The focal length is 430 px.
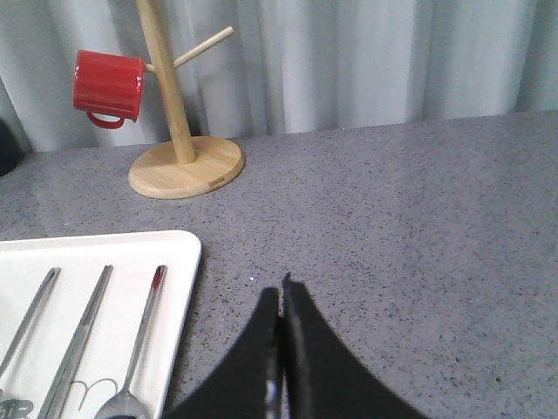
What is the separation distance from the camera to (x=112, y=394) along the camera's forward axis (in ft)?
1.007

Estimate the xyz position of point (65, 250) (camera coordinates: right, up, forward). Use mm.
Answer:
(-215, -53, 442)

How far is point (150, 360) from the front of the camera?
32.7cm

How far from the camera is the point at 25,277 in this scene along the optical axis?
41.6 centimetres

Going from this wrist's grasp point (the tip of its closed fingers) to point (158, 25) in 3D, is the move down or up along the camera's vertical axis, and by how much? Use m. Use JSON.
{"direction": "up", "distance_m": 0.218}

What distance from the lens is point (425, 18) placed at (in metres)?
0.560

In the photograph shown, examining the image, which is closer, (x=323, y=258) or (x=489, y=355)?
(x=489, y=355)

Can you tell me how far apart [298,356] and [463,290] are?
0.320 metres

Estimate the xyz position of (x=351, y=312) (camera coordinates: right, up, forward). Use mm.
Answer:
(61, -92, 349)

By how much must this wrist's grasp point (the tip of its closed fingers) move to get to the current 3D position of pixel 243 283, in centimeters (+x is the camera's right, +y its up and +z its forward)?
(-3.2, -4.3, 27.0)

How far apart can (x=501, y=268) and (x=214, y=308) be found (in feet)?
0.820

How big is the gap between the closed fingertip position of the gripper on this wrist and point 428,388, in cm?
22.1

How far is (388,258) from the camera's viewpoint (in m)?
0.397

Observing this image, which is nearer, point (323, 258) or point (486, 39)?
point (323, 258)

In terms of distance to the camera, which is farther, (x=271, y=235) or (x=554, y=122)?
(x=554, y=122)

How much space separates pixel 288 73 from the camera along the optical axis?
0.590m

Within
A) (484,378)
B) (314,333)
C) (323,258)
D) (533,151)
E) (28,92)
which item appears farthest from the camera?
(28,92)

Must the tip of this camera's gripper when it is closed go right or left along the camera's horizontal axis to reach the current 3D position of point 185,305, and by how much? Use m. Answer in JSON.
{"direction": "left", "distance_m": 0.078}

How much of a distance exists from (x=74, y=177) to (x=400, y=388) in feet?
1.573

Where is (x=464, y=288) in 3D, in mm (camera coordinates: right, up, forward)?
(157, -74, 360)

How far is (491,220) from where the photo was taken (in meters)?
0.430

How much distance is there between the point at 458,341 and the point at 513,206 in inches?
7.67

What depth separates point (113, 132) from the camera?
0.644 m

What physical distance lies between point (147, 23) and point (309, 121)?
0.262 m

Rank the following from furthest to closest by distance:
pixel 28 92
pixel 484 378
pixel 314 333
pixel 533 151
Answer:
1. pixel 28 92
2. pixel 533 151
3. pixel 484 378
4. pixel 314 333

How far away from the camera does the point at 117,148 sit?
0.639 meters

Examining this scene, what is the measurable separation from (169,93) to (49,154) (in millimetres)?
257
